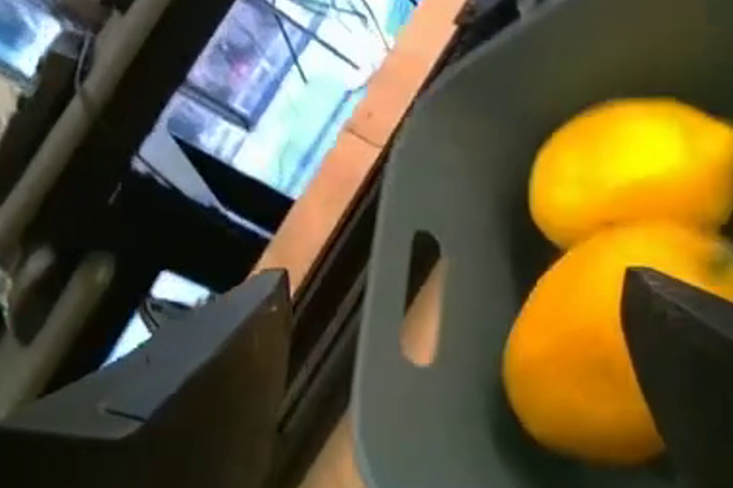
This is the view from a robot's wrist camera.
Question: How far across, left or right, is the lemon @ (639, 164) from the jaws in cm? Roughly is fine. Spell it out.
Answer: Six centimetres right.

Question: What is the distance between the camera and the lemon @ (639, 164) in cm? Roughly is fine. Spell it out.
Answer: Eighteen centimetres.

